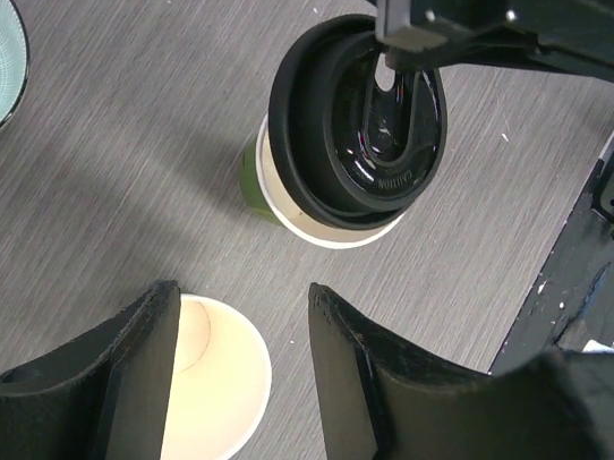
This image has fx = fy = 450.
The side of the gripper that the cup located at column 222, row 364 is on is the left.
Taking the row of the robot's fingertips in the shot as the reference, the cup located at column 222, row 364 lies below it.
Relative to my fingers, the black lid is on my right.
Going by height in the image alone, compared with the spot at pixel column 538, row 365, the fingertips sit higher.
